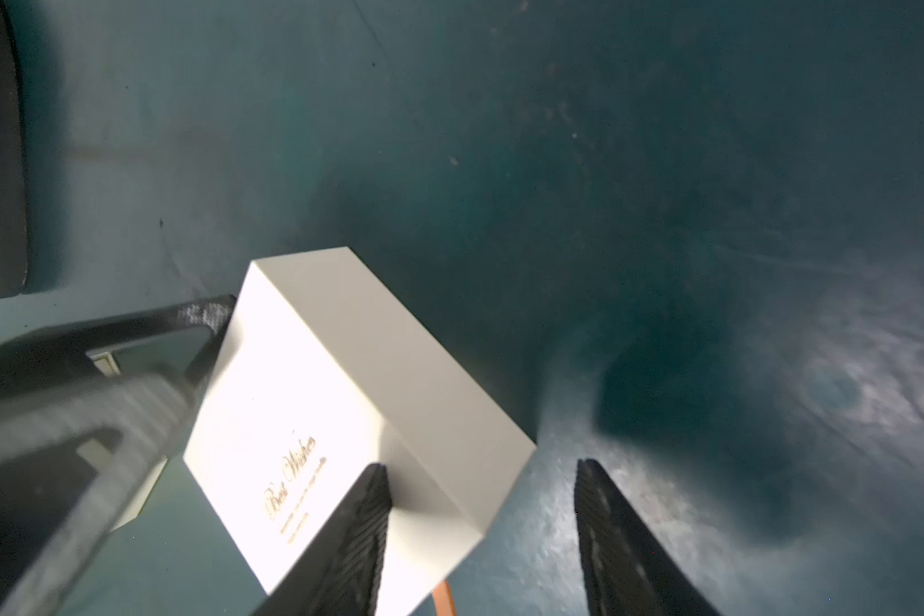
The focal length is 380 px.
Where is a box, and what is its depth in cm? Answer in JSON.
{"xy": [337, 390], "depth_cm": 10.1}
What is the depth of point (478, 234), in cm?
12.1
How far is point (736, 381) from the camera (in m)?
0.094
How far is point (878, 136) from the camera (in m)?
0.077
